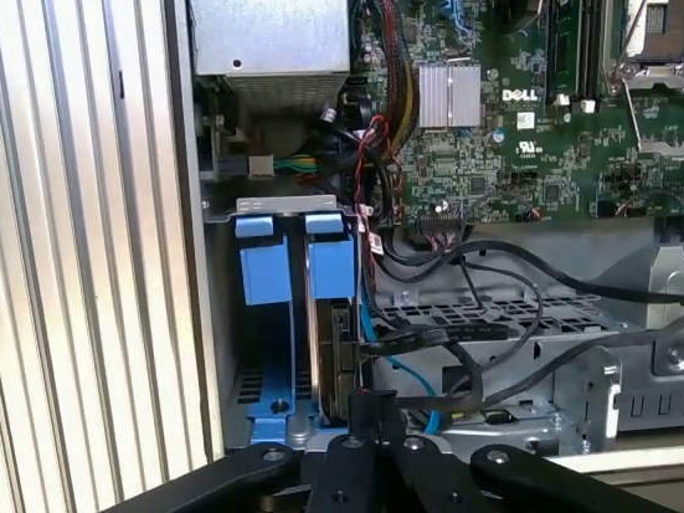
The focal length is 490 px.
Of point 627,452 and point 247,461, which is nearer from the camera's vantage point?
point 247,461

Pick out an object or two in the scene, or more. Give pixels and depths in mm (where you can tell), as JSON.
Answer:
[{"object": "grey perforated drive cage", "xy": [495, 317]}, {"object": "disk", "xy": [334, 359], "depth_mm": 235}, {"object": "motherboard", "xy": [533, 133], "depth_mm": 363}, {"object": "thin blue wire", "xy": [369, 327]}, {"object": "black wire", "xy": [445, 335]}]

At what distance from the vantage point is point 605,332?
0.31 meters

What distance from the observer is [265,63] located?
198 millimetres

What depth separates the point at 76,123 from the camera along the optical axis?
35.0 cm

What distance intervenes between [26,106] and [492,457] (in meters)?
0.38

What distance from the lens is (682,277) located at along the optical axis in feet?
1.00

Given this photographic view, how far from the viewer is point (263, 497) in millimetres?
99

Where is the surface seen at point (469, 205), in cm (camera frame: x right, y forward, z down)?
(9.4, 36.6, -3.8)

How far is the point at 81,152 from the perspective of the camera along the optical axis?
1.160 ft

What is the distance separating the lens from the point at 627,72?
0.36 metres

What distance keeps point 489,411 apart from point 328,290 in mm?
147

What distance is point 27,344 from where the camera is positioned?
0.37m

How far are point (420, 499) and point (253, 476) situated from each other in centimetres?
3.3

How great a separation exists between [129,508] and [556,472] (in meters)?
0.08

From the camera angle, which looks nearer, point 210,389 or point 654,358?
point 210,389

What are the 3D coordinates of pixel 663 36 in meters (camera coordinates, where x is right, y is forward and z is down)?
(0.233, 0.360, -0.160)

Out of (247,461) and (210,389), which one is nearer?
(247,461)
